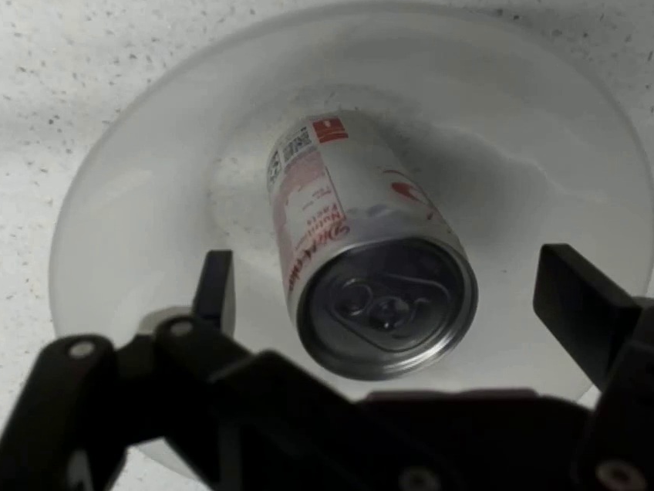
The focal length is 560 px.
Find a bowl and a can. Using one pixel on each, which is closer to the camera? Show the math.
Bowl: at (136, 197), depth ≈ 19.6 cm
Can: at (352, 197), depth ≈ 17.4 cm
Compare the depths: 17.4 < 19.6
Answer: can
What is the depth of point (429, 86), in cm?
20.8
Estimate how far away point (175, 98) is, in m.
0.210
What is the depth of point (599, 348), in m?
0.127
